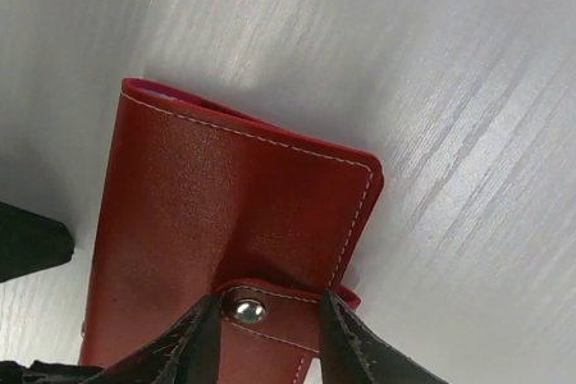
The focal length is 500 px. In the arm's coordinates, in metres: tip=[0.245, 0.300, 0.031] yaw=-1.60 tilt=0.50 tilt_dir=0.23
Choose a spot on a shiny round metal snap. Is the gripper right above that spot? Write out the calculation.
Shiny round metal snap: at (250, 311)
Going straight down, the gripper lands at: (270, 303)
Error right in the image ~ -0.005 m
Error up in the image ~ -0.001 m
Image right, in the arm's axes = (cos(yaw), sin(yaw)) = (cos(-1.60), sin(-1.60)) = (-0.029, -1.000)
Image up, in the arm's axes = (-sin(yaw), cos(yaw)) = (1.000, -0.029)
Move = error right * image right + error up * image up = -0.005 * (-0.029, -1.000) + (-0.001) * (1.000, -0.029) = (-0.001, 0.005) m
Goal = tip + move = (0.245, 0.300) + (-0.001, 0.005) = (0.244, 0.305) m
Distance to move = sqrt((-0.001)**2 + 0.005**2) = 0.005 m
Lined up (within 0.02 m)? 0.005 < 0.02, so yes
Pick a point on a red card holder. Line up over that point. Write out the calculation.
Red card holder: at (238, 206)
Going straight down, the gripper lands at: (270, 303)
Error right in the image ~ -0.009 m
Error up in the image ~ 0.030 m
Image right, in the arm's axes = (cos(yaw), sin(yaw)) = (cos(-1.60), sin(-1.60)) = (-0.029, -1.000)
Image up, in the arm's axes = (-sin(yaw), cos(yaw)) = (1.000, -0.029)
Move = error right * image right + error up * image up = -0.009 * (-0.029, -1.000) + 0.030 * (1.000, -0.029) = (0.030, 0.008) m
Goal = tip + move = (0.245, 0.300) + (0.030, 0.008) = (0.275, 0.308) m
Distance to move = sqrt(0.030**2 + 0.008**2) = 0.031 m
Lined up to begin with (within 0.02 m)? 0.031 >= 0.02, so no
